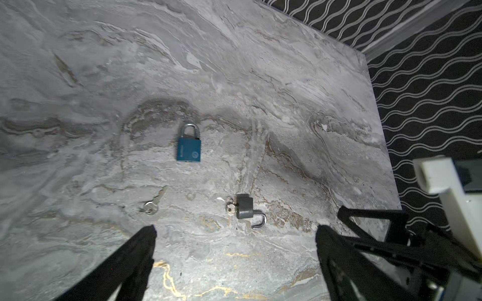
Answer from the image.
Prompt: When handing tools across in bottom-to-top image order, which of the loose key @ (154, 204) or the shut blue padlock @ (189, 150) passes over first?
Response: The loose key

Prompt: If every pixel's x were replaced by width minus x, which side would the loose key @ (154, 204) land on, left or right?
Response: Right

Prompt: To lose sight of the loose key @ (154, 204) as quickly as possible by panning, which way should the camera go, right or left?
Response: Right

